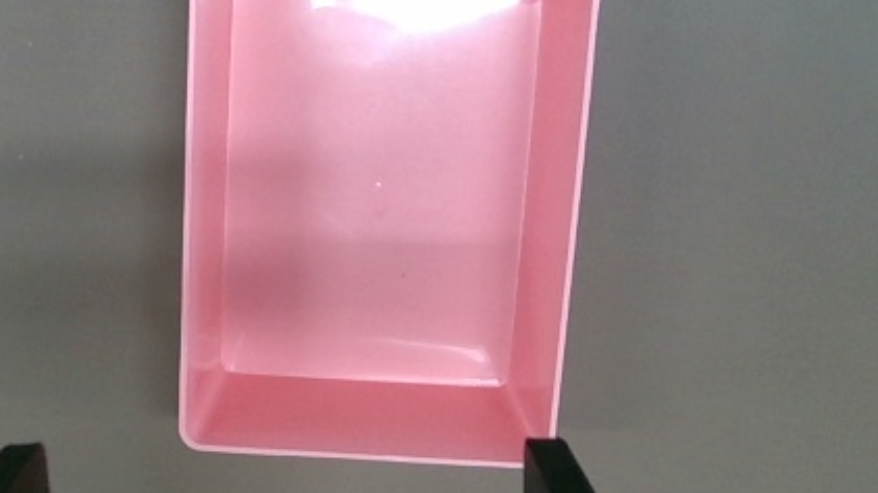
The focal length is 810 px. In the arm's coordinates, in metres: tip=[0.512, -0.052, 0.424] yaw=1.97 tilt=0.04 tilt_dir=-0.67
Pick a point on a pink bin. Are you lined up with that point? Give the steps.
Pink bin: pixel (388, 100)
Going straight down, the gripper lands at: (341, 163)
Error right in the image: about 0.034 m
Error up in the image: about 0.044 m
Image right, in the arm's axes = (cos(yaw), sin(yaw)) = (cos(1.97), sin(1.97)) = (-0.389, 0.921)
Image up, in the arm's axes = (-sin(yaw), cos(yaw)) = (-0.921, -0.389)
Move = error right * image right + error up * image up = 0.034 * (-0.389, 0.921) + 0.044 * (-0.921, -0.389) = (-0.054, 0.014) m
Goal = tip + move = (0.512, -0.052) + (-0.054, 0.014) = (0.458, -0.038) m
Length of the move = sqrt((-0.054)^2 + 0.014^2) = 0.056 m
Lined up (within 0.02 m)? 0.056 >= 0.02, so no
